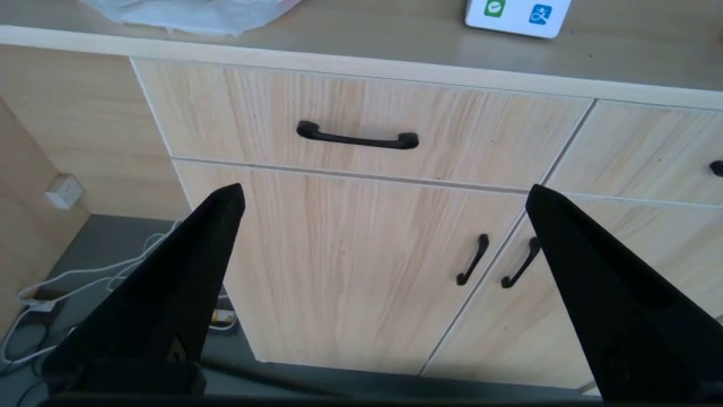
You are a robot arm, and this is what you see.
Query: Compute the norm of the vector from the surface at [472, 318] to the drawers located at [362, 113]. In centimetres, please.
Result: 47.9 cm
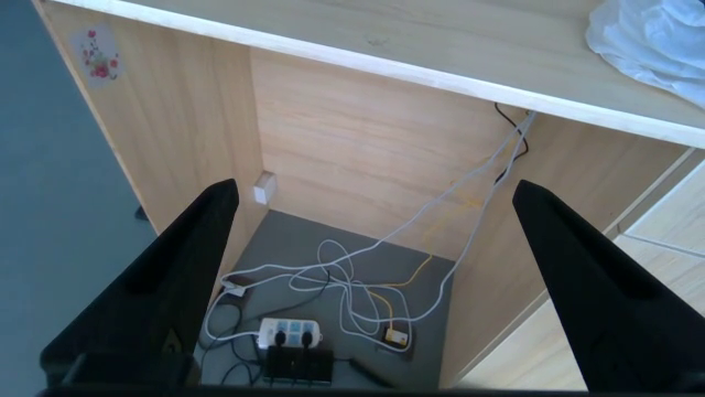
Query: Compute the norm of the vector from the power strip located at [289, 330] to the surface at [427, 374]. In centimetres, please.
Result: 41.3 cm
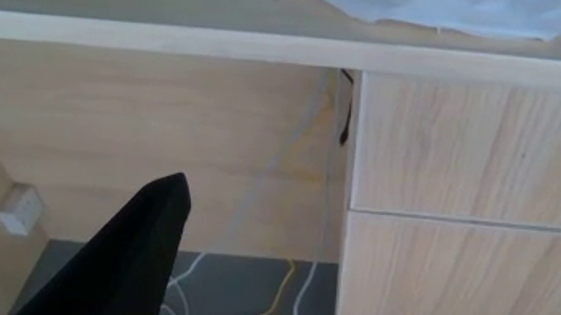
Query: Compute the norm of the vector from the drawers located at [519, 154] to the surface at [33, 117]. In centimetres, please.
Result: 93.4 cm
